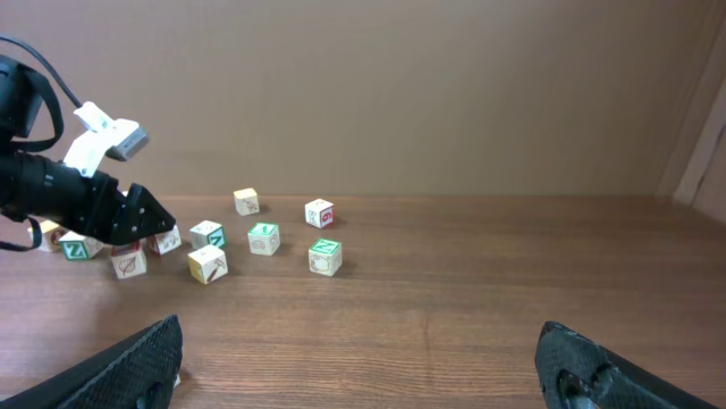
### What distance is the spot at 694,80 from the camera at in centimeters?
56.7 cm or so.

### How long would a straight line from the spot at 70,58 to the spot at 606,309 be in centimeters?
That's roughly 78.2 cm.

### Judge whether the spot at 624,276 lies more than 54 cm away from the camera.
no

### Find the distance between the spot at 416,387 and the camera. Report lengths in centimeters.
Its depth is about 29.4 cm.

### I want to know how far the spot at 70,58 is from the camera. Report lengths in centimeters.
It's about 54.8 cm away.

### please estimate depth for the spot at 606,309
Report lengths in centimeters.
Somewhere near 37.6 cm.

